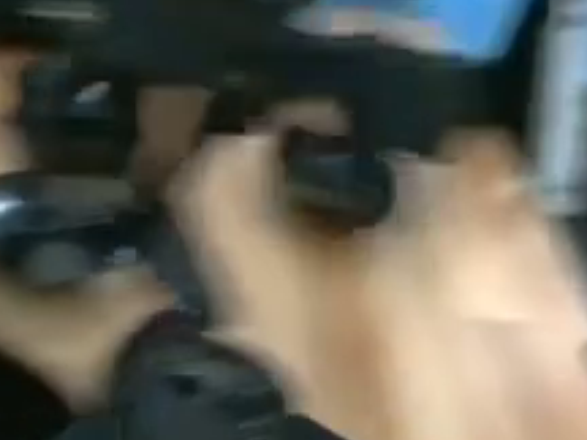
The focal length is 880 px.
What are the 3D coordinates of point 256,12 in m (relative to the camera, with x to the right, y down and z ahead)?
(-0.013, -0.063, 0.279)

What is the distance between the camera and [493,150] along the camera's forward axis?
67.8cm

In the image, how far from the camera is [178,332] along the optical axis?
0.382 m

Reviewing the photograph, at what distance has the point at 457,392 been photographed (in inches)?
17.72

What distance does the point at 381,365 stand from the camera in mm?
448

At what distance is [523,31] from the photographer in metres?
0.679

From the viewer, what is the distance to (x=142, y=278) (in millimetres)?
449

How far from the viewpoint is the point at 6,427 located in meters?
0.335

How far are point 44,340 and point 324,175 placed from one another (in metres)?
0.211

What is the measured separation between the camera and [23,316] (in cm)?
40.1

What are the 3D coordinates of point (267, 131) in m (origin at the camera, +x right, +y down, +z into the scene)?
(-0.020, -0.058, 0.606)

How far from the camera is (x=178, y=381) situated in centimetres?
35.7

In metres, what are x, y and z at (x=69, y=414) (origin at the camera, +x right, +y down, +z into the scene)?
(-0.089, 0.077, 0.336)
